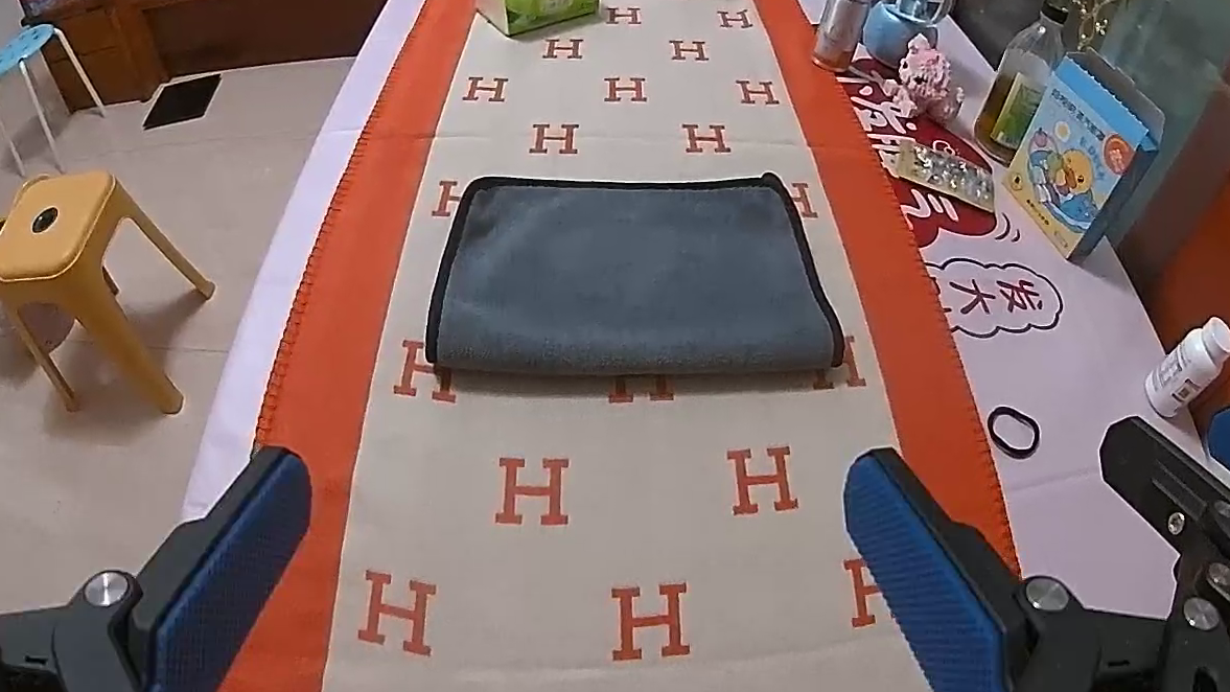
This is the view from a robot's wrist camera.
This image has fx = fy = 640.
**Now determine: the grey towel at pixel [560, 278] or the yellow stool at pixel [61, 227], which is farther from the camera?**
the yellow stool

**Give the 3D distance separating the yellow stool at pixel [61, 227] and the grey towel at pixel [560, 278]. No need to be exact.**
around 43 inches

